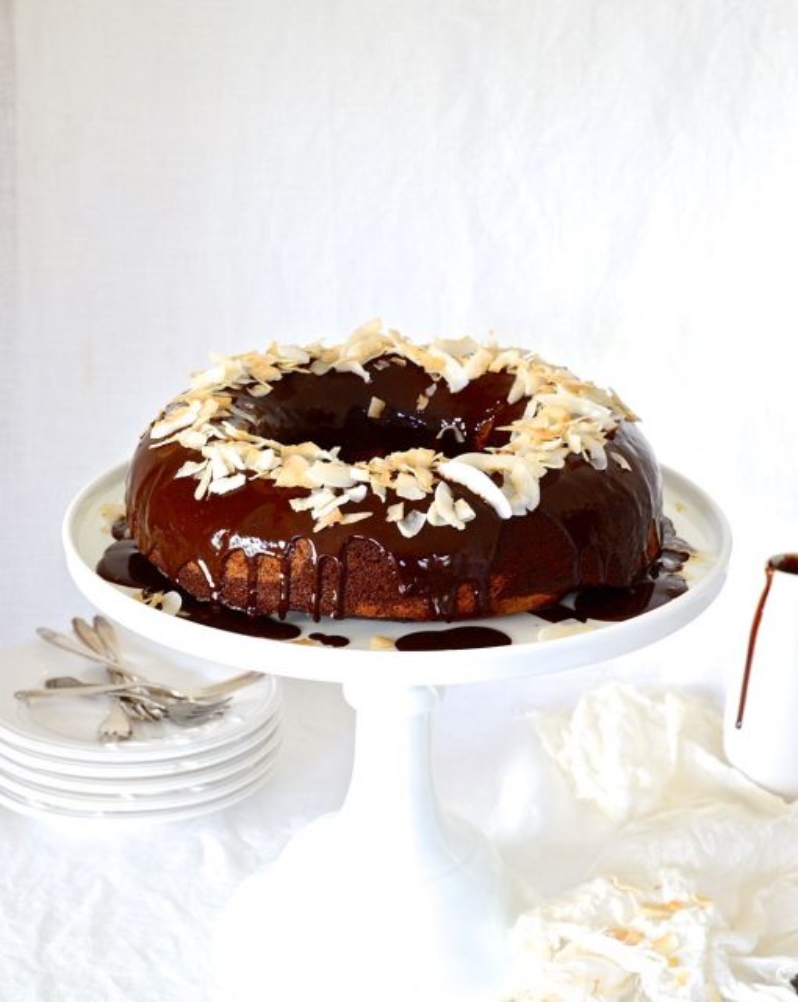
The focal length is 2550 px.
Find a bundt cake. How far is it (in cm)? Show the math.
Position in the image: (395, 482)
Opposite edges: (127, 482), (657, 482)
Size in the image = 657 − 127 = 530 px
Real size ≈ 25.5 cm
Depth = focal length × real size ÷ size in the image = 2550 × 25.5 ÷ 530 = 122.7 cm
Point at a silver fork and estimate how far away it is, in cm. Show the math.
Position in the image: (133, 692)
Opposite edges: (16, 692), (222, 711)
Size in the image = √((222 − 16)² + (711 − 692)²) = 207 px
Real size ≈ 11.8 cm
Depth = focal length × real size ÷ size in the image = 2550 × 11.8 ÷ 207 = 145.4 cm
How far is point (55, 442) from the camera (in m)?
1.734
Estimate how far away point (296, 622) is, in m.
1.209
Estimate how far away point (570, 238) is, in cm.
167.4
